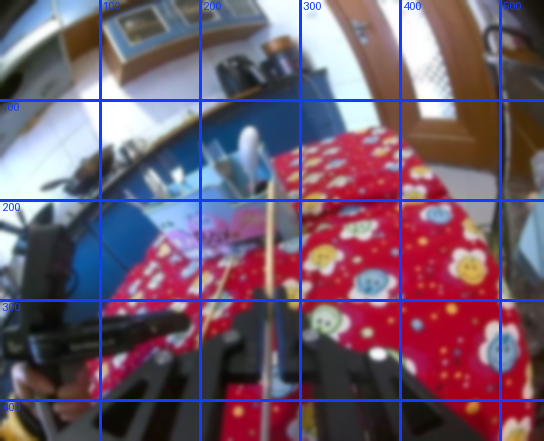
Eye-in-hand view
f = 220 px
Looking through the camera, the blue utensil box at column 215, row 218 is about 0.254 meters away.
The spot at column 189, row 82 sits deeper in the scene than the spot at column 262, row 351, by 1.138 meters.
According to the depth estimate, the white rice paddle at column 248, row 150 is 0.239 meters from the camera.
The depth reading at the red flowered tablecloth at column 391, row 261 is 0.168 meters.
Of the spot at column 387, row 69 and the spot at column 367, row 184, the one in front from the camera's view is the spot at column 367, row 184.
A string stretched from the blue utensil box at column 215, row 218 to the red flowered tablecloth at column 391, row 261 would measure 0.194 meters.
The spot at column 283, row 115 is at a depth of 1.126 meters.
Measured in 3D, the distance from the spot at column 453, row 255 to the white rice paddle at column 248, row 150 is 0.231 meters.
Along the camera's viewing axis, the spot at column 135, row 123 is 1.056 meters out.
